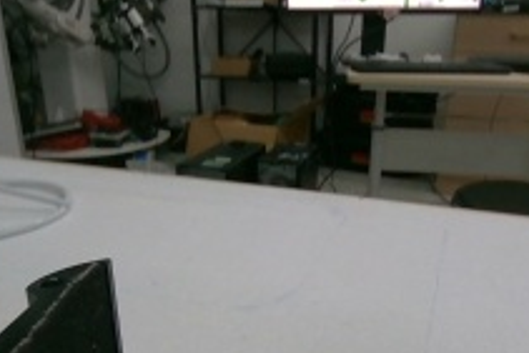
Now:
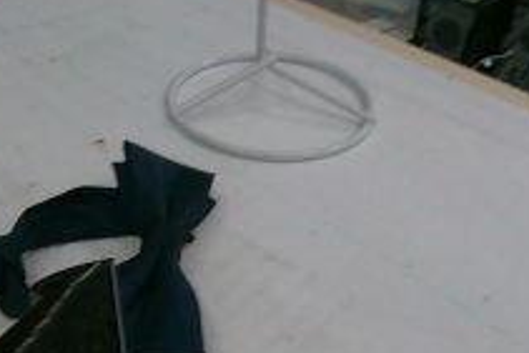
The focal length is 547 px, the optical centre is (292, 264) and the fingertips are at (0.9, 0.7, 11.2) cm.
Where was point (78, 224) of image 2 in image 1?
out of view
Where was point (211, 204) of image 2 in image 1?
out of view
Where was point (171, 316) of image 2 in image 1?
out of view
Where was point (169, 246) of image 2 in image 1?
out of view
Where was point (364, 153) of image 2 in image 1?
[60, 226]
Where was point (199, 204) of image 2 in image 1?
out of view
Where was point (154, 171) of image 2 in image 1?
out of view
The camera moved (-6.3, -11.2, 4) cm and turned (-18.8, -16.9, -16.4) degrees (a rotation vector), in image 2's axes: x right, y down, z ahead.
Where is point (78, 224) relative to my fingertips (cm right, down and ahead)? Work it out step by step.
Match in image 1: out of view, so can't triangulate
Depth by eye ≈ 25.5 cm
Right of the camera = (x - centre x) · depth / focal length = (78 - 292) · 25.5 / 547 = -10.0 cm
Down from the camera = (y - centre y) · depth / focal length = (224 - 264) · 25.5 / 547 = -1.9 cm
Offset = (right, down, depth) - fingertips = (-10.0, -1.9, 25.5) - (0.9, 0.7, 11.2) = (-10.9, -2.6, 14.3) cm
If I closed now, would that point be between the fingertips? no
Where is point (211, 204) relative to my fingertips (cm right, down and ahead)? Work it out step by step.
Match in image 1: out of view, so can't triangulate
Depth by eye ≈ 27.4 cm
Right of the camera = (x - centre x) · depth / focal length = (211 - 292) · 27.4 / 547 = -4.1 cm
Down from the camera = (y - centre y) · depth / focal length = (204 - 264) · 27.4 / 547 = -3.0 cm
Offset = (right, down, depth) - fingertips = (-4.1, -3.0, 27.4) - (0.9, 0.7, 11.2) = (-5.0, -3.7, 16.2) cm
If I closed now, would that point be between the fingertips? no
